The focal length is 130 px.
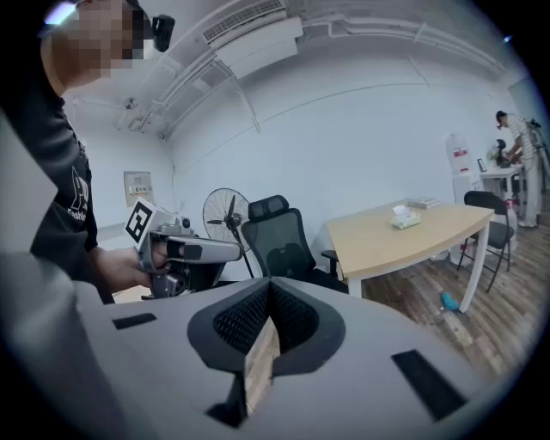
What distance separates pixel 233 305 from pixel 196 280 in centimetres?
16.3

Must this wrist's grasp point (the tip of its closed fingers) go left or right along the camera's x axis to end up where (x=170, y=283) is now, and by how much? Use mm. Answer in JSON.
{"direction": "left", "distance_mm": 147}

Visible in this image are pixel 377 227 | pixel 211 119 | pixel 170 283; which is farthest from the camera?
pixel 211 119

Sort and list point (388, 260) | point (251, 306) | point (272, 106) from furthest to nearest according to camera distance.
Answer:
1. point (272, 106)
2. point (388, 260)
3. point (251, 306)

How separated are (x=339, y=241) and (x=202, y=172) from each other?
79.76 inches

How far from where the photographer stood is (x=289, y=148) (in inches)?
55.01

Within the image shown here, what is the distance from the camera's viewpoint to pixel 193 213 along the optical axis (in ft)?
6.532

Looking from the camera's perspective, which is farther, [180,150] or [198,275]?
[180,150]

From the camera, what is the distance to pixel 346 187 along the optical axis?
1277mm

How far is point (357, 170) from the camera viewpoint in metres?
1.212

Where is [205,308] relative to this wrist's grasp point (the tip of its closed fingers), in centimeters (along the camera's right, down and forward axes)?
(-2.9, -0.3, -5.0)

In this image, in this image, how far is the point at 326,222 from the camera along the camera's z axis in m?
1.325

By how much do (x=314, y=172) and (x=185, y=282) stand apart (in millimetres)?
1456

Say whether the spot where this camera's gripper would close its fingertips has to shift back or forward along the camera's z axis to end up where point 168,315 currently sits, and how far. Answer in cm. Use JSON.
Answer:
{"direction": "back", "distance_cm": 6.5}

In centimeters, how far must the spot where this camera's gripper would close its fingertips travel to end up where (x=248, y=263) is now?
175.7

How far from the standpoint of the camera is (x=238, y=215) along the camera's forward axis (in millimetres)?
1363

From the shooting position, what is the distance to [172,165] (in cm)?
200.3

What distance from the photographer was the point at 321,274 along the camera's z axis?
3.091ft

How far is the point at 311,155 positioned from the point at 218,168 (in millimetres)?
1261

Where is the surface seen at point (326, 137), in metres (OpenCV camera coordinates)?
(0.606, -0.864, 1.256)

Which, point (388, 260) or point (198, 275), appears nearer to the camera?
point (198, 275)

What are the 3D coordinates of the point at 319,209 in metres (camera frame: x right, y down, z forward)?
(0.524, -0.070, 1.405)

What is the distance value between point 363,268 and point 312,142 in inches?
53.74

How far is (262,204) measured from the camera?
43.32 inches

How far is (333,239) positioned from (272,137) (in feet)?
4.375

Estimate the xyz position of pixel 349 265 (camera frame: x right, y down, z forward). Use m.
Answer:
(0.322, 0.209, 0.478)

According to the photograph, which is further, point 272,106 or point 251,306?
point 272,106
